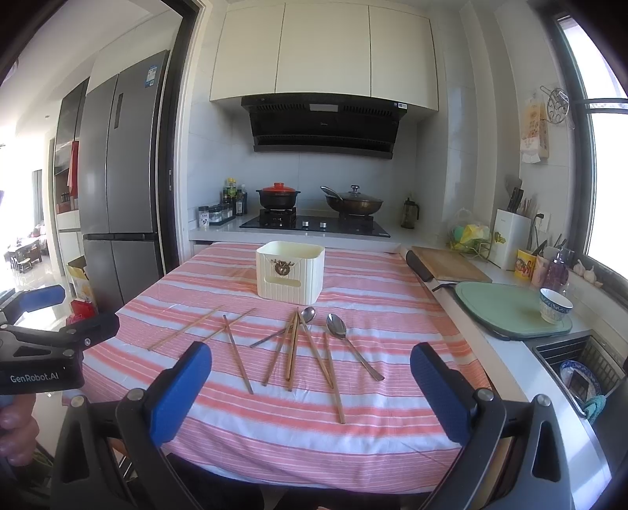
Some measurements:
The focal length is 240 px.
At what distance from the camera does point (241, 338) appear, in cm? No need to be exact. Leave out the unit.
46
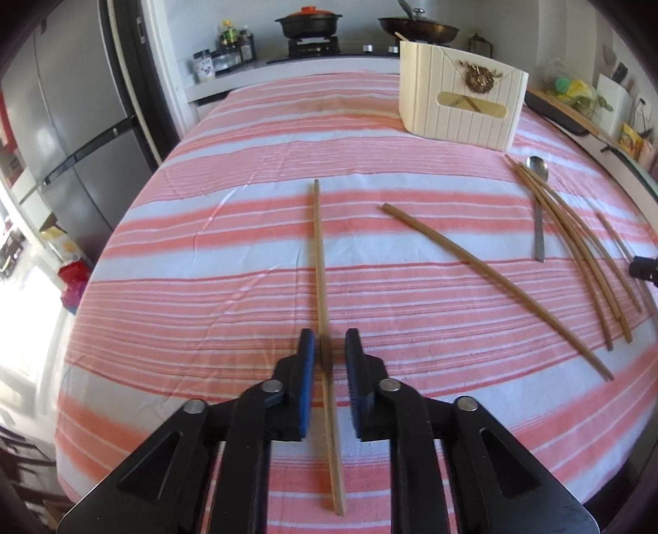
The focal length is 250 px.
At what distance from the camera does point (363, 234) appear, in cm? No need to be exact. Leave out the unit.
17
